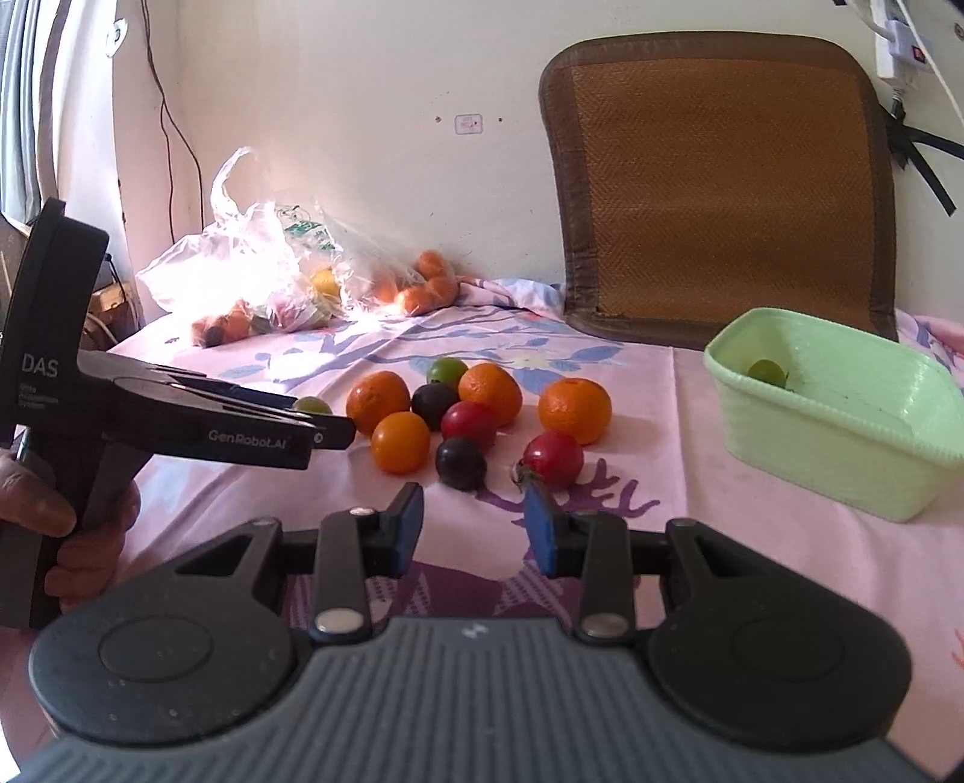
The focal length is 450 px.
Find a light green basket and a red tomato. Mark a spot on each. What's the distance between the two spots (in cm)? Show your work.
Light green basket: pixel (844, 446), depth ≈ 15.1 cm
Red tomato: pixel (553, 459), depth ≈ 20.0 cm
Gap across the image ≈ 13.2 cm
Depth gap = 20.0 − 15.1 = 4.9 cm
Total distance = √(gap across the image² + depth gap²) = √(13.2² + 4.9²) = 14.1 cm
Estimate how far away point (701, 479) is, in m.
0.200
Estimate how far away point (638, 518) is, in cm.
18.3
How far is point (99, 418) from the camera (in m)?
0.116
